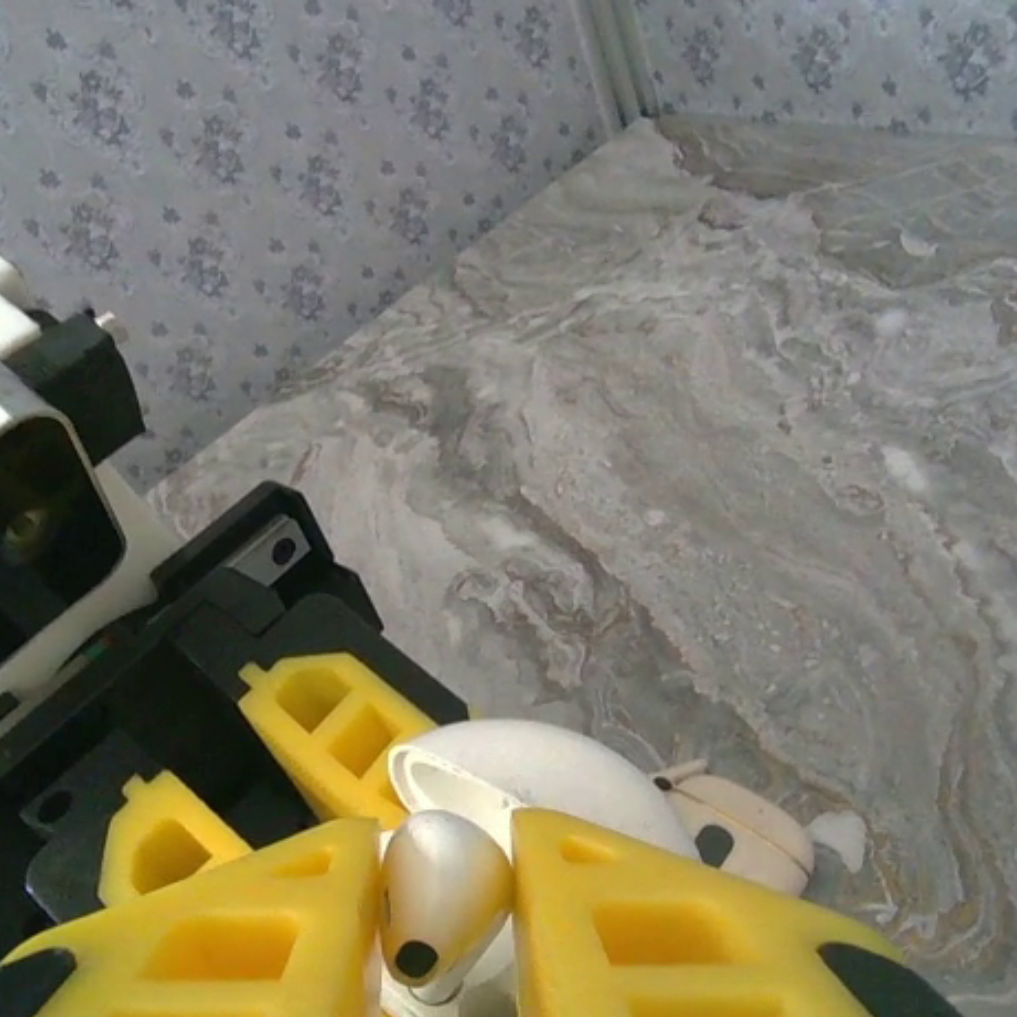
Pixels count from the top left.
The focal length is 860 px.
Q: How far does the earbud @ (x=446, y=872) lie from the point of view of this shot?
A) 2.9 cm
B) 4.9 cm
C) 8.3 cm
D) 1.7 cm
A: C
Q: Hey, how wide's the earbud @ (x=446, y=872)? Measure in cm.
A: 1.3 cm.
